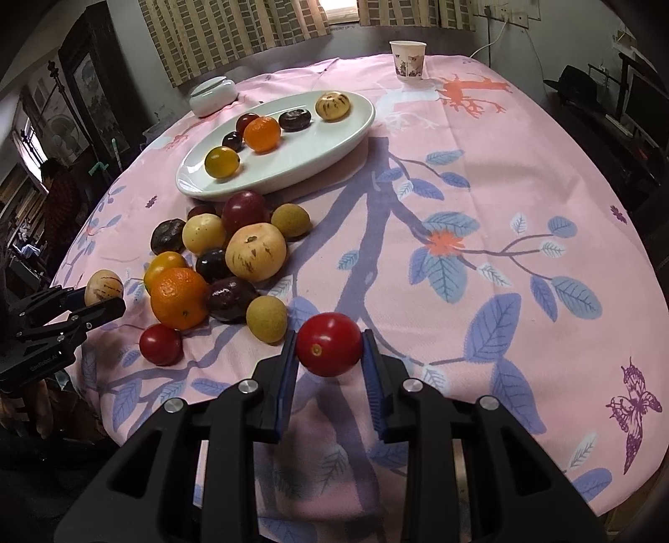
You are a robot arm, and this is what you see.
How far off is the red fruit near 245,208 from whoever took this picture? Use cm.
18.7 cm
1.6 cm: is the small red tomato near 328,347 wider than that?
yes
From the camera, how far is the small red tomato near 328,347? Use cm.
10.2 cm
